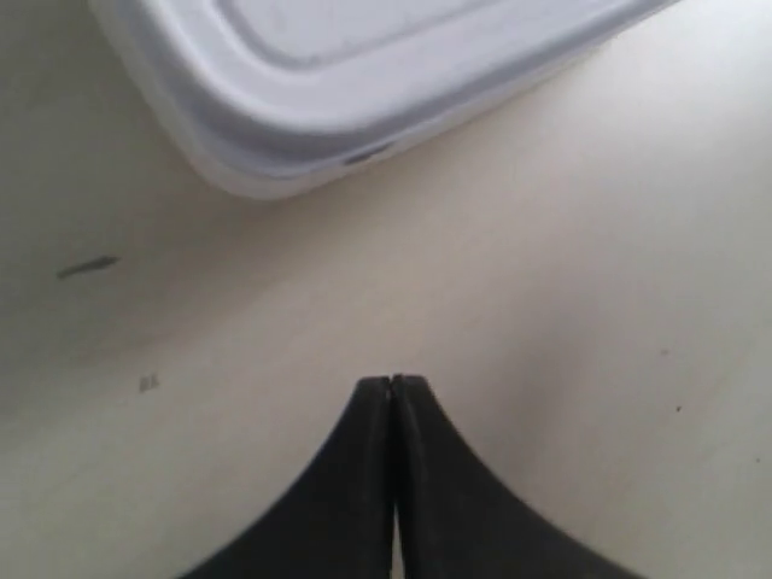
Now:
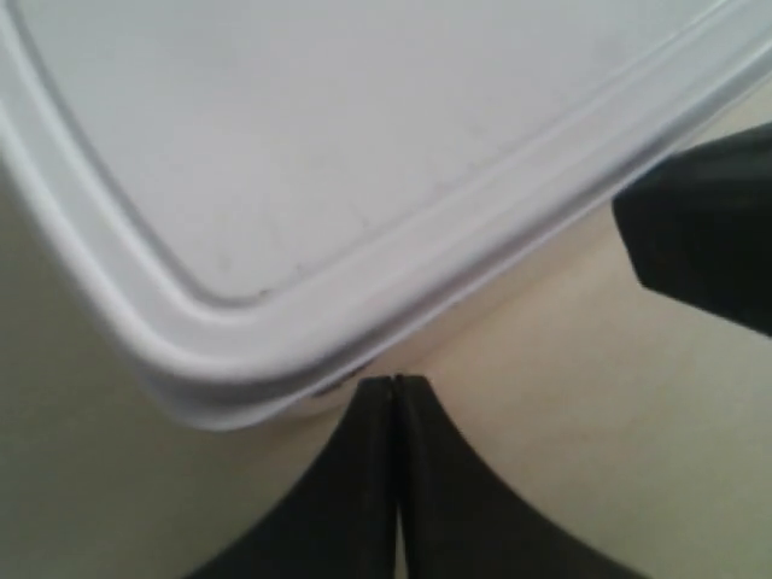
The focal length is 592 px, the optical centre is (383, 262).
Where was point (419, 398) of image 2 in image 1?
on the gripper
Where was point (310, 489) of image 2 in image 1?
on the gripper
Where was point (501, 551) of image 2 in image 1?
on the gripper
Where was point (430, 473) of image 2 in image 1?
on the gripper
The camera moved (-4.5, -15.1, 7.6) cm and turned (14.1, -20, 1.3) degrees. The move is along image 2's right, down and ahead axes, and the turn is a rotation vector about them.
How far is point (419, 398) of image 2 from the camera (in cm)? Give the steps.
Same point in image 1: it moves with the camera, so can't triangulate
Estimated depth ~ 10.3 cm
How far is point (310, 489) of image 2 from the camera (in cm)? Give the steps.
Same point in image 1: it moves with the camera, so can't triangulate
Estimated depth ~ 7.7 cm
